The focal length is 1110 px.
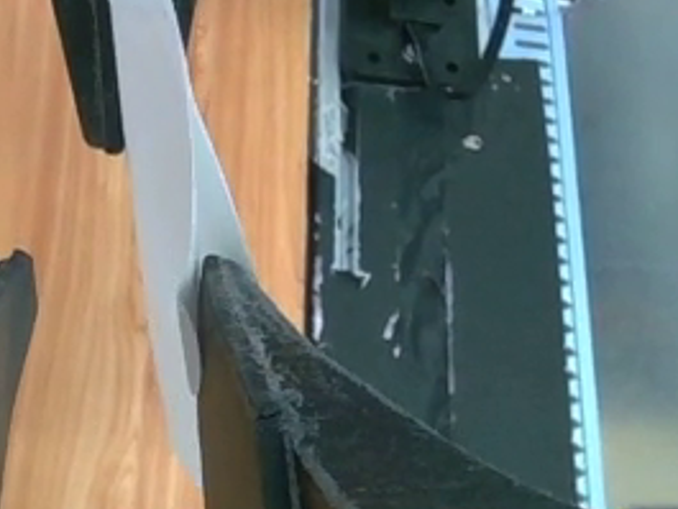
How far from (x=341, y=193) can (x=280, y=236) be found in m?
0.039

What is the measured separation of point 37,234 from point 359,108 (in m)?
0.174

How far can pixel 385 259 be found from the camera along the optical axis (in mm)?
540

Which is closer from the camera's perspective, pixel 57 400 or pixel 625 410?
pixel 57 400

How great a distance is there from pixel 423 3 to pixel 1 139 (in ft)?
0.759

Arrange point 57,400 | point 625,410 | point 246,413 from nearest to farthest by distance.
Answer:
1. point 246,413
2. point 57,400
3. point 625,410

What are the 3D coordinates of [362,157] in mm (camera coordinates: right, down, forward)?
(9, -48, 556)

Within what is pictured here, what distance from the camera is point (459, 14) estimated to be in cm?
59.3

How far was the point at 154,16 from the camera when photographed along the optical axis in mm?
151

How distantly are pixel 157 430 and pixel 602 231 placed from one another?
0.786ft

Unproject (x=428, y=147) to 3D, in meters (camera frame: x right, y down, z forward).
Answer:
(0.042, -0.054, 0.566)

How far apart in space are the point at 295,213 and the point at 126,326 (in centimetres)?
10.0

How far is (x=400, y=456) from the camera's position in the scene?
8.7cm

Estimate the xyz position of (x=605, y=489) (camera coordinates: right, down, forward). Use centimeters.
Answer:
(11.1, 10.1, 52.6)

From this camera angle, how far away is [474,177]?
0.565 meters

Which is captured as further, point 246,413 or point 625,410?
point 625,410

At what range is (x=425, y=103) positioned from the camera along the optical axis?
0.575 metres

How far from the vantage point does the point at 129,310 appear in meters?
0.500

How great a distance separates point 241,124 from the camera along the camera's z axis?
549 mm

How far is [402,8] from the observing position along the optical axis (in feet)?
1.918

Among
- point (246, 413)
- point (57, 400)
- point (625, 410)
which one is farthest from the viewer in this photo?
point (625, 410)

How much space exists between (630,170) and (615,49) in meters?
0.070
